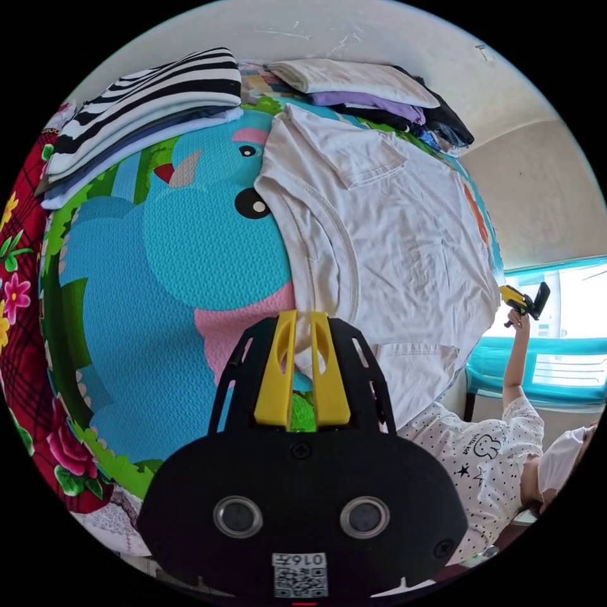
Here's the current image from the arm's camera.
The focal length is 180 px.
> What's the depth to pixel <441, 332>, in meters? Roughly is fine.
Roughly 0.30 meters.
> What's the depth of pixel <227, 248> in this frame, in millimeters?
Roughly 195 millimeters from the viewpoint.
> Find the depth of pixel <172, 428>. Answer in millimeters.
I'd say 157 millimeters.
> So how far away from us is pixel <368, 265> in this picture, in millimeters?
Looks like 257 millimeters.
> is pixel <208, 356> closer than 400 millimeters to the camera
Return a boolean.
true
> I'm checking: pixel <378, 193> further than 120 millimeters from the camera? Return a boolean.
true
